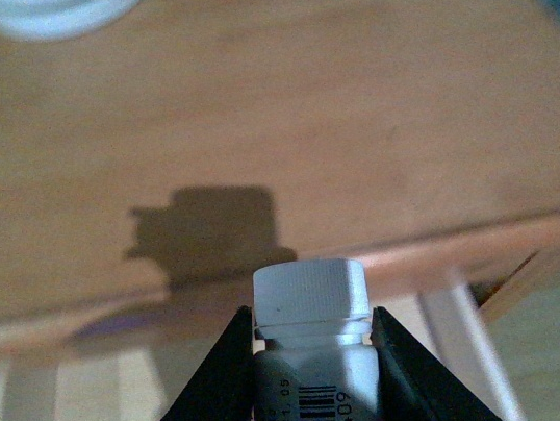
**How far is the bottle located at x=315, y=392 from where the picture was taken? Measure in centimetres. Just the number.**
7.6

**How far is the spot at pixel x=301, y=177 from where the picture was taken? Measure in centimetres. Just the number.**
21.1

**How far is the spot at pixel x=103, y=249 from where the picture was taken? Measure in centimetres. Just the number.**
19.6

**How far is the spot at pixel x=11, y=90 from where the picture was taken? Measure in centimetres. Just the number.**
26.7

**How far is the spot at pixel x=91, y=243 from where the picture was taken? Measure in centimetres. Just the number.**
19.9

**How far is the spot at pixel x=88, y=43 from where the picture was taken? Measure in centimetres. Just the number.**
28.9

**Work out how far the spot at pixel x=339, y=87 is from the camera's viewpoint. Measure in centimetres. Just the number.**
24.5

